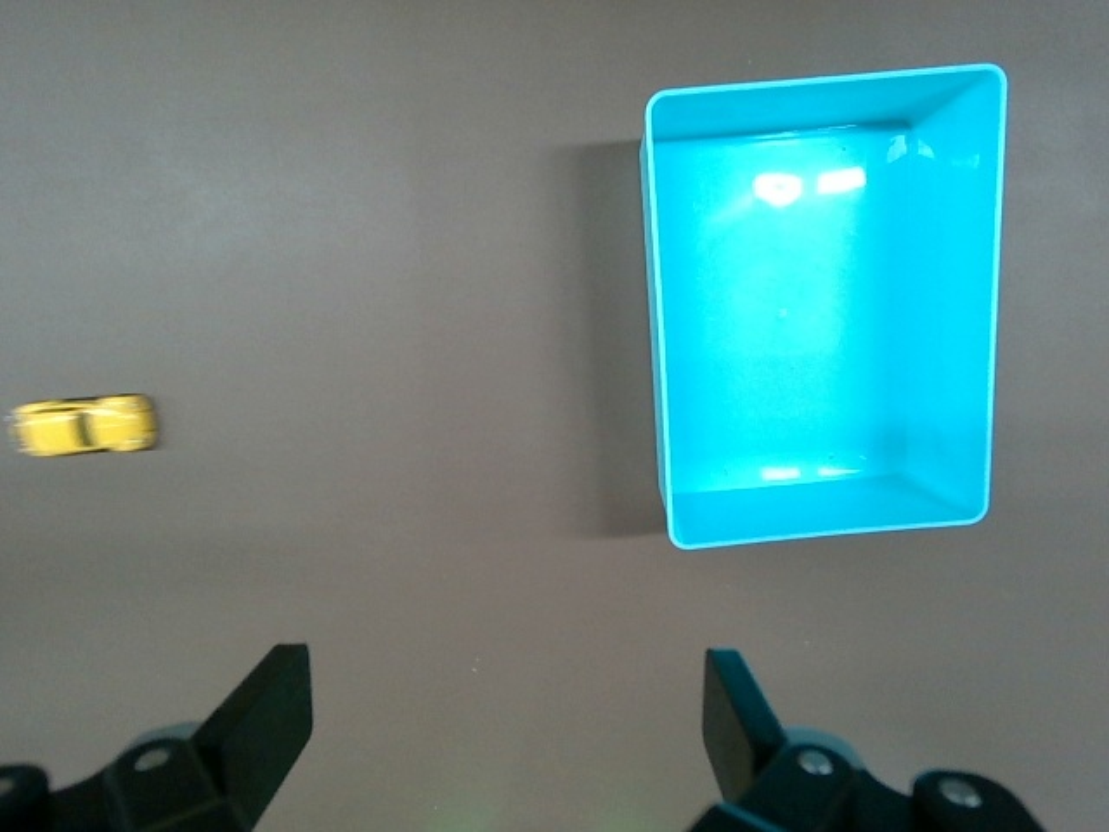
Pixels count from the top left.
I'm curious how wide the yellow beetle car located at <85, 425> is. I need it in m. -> 0.046m
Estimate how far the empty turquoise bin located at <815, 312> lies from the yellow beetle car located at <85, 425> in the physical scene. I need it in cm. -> 62.7cm
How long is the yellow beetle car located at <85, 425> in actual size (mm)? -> 126mm
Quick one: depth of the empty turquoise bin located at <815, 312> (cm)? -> 56.6cm
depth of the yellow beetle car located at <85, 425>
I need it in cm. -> 56.5cm
